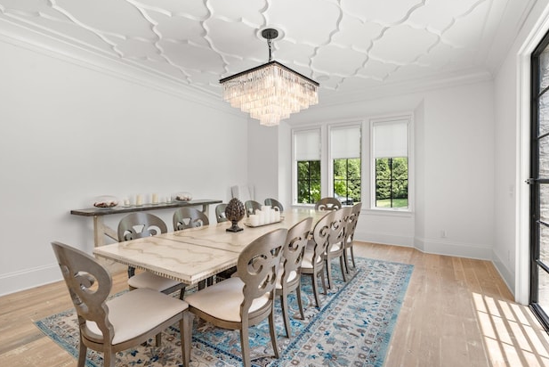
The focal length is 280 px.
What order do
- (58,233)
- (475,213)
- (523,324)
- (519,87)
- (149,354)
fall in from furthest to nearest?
(475,213)
(58,233)
(519,87)
(523,324)
(149,354)

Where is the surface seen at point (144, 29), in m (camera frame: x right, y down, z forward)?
(-1.38, -1.63, 2.93)

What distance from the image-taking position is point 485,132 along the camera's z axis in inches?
163

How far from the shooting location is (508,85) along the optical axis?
324 cm

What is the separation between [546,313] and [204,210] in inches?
173

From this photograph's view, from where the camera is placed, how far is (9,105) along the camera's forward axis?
2947 mm

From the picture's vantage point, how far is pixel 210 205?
5357 millimetres

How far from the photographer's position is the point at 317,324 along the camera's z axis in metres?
2.33

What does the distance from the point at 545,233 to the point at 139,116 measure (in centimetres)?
498

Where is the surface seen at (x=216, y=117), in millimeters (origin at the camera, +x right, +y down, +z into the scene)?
(-1170, -1342, 5598)

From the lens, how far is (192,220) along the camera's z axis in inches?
122

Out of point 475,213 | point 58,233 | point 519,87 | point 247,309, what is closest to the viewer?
point 247,309

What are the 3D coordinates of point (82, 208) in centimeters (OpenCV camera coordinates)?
(-245, 32, 351)

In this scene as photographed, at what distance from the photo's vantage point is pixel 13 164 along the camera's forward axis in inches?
117

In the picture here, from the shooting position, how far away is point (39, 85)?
3.17 m

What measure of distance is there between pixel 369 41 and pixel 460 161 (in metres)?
2.48

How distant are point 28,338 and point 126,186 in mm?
2262

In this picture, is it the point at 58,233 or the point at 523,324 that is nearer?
the point at 523,324

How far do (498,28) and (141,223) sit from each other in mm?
4064

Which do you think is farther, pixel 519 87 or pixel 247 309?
pixel 519 87

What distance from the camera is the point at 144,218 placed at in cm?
259

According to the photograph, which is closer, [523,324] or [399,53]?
[523,324]

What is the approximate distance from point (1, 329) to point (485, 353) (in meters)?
3.73
